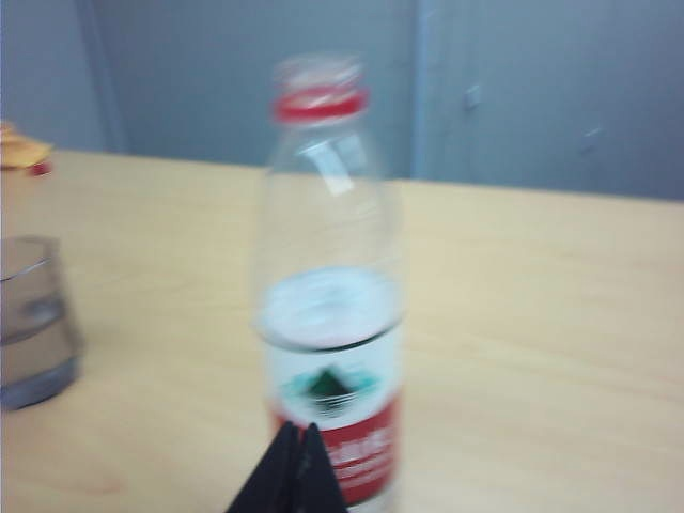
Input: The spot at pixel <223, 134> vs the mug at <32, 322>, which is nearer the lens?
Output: The closer one is the mug at <32, 322>.
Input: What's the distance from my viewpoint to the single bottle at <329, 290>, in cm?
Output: Somewhere near 19.1 centimetres.
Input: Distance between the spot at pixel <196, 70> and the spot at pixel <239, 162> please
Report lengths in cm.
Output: approx 44.4 centimetres
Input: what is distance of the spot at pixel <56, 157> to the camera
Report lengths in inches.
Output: Close to 39.3 inches.
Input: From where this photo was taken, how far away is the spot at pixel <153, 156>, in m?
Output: 2.536 metres from the camera.
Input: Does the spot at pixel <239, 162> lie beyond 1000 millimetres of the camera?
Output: yes
